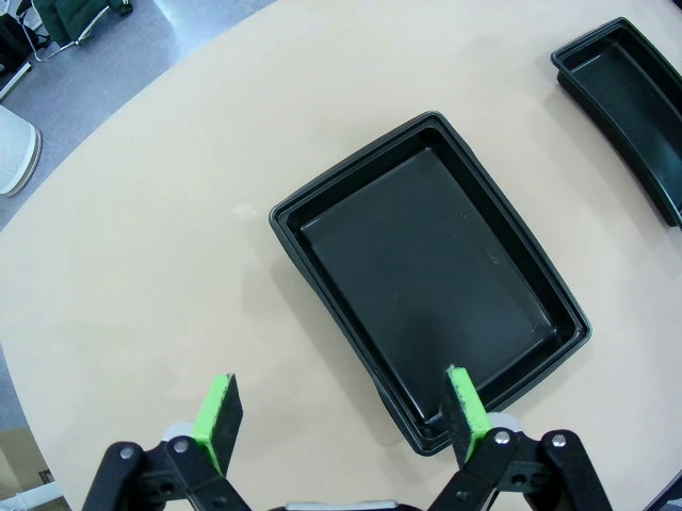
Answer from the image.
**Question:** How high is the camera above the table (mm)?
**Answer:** 261 mm

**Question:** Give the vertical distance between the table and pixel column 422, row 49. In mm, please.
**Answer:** 0 mm

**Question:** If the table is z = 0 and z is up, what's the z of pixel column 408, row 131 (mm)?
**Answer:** 27 mm

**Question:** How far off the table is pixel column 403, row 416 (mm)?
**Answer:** 29 mm

